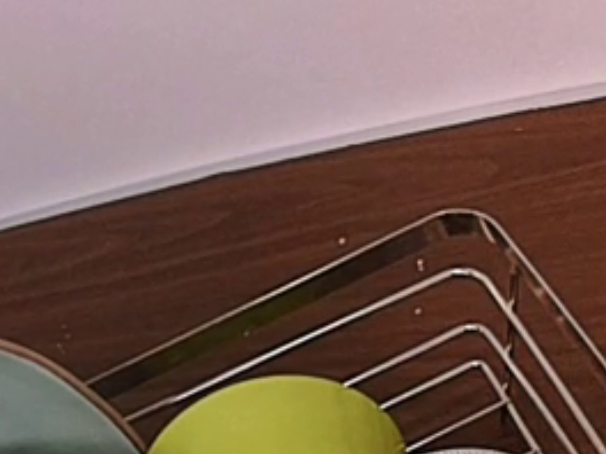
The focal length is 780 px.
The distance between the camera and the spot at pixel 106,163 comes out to 0.635 m.
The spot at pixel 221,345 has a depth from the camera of 0.465 m.
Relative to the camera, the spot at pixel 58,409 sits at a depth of 0.274 m.
